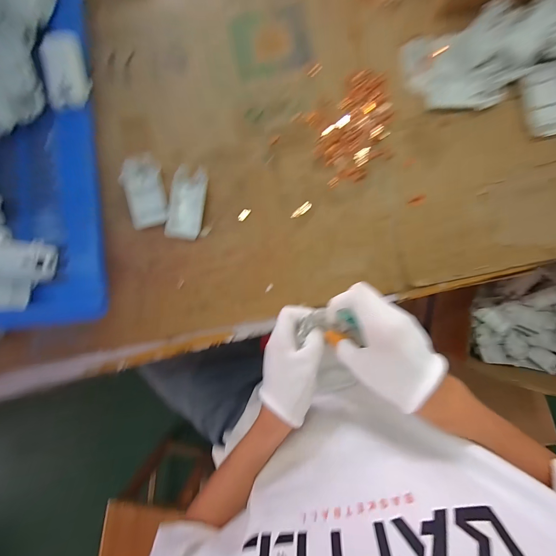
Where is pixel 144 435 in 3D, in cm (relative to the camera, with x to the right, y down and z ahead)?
(-82.3, 97.7, 169.4)

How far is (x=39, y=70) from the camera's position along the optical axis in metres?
0.353

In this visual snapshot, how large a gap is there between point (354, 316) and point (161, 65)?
17.74 inches

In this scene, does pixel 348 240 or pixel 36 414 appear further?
pixel 36 414

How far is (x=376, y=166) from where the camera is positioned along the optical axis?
38.7 centimetres

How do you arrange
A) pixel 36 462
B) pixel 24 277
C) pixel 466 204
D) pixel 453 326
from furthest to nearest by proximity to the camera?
pixel 36 462 > pixel 453 326 > pixel 466 204 > pixel 24 277

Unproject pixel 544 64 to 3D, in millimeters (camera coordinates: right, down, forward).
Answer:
(361, -289, 371)

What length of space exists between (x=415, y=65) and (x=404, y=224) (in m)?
0.223

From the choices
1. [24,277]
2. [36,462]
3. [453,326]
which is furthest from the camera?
[36,462]

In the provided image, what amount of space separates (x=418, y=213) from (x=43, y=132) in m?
0.526

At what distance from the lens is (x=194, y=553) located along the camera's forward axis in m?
0.258

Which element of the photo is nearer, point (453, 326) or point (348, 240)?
point (348, 240)

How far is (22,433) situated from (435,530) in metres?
1.752

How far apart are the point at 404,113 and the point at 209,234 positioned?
0.327 m

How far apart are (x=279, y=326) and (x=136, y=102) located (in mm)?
385

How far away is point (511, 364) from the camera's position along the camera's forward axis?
60.7 cm

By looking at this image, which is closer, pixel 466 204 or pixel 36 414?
pixel 466 204

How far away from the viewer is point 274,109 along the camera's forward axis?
0.393 m

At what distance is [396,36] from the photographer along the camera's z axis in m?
0.388

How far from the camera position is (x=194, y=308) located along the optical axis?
39.2 cm

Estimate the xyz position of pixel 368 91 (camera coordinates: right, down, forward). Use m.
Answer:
(0.127, -0.262, 0.385)

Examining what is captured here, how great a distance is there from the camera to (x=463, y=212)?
386mm

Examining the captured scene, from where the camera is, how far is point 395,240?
0.385 metres
